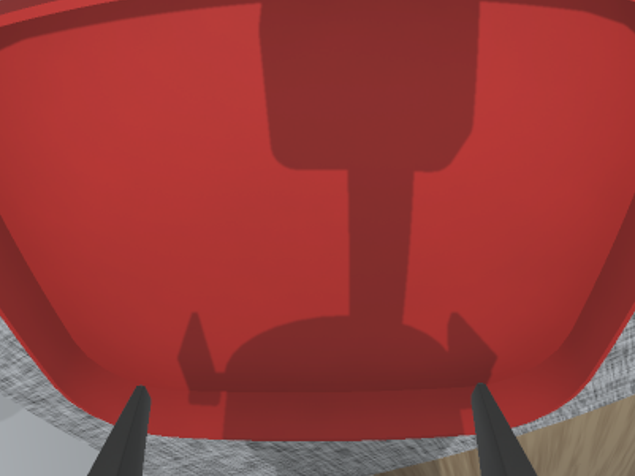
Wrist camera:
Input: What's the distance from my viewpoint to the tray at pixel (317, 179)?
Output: Roughly 0.148 meters.
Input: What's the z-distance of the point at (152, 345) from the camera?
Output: Roughly 0.207 meters.
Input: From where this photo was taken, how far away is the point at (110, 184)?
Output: Roughly 0.149 meters.
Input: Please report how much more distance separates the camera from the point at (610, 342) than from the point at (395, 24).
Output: Roughly 0.048 meters.
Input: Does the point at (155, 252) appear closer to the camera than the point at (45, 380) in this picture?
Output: Yes.
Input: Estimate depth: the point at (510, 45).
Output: Roughly 0.117 meters.
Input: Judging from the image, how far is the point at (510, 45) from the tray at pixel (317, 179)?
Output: Roughly 0.067 meters.
